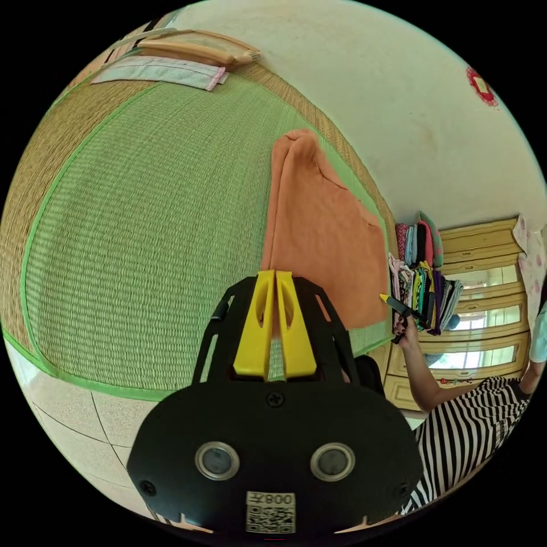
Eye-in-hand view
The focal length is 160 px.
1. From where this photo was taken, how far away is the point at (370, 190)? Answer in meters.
0.807 m.
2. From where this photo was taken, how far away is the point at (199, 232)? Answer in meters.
0.179 m.
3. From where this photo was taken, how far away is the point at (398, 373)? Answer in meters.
1.286 m.
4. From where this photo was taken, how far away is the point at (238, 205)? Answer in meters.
0.217 m.
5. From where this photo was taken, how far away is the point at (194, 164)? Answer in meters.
0.169 m.
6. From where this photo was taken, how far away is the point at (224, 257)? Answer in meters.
0.198 m.
